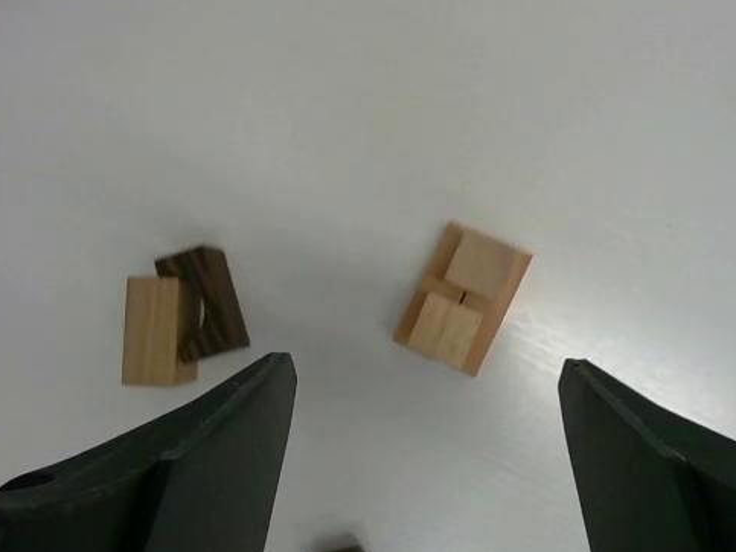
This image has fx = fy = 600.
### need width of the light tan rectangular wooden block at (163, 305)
3.3 centimeters.

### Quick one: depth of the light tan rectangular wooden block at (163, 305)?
32.2 centimeters.

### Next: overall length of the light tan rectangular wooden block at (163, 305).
5.8 centimeters.

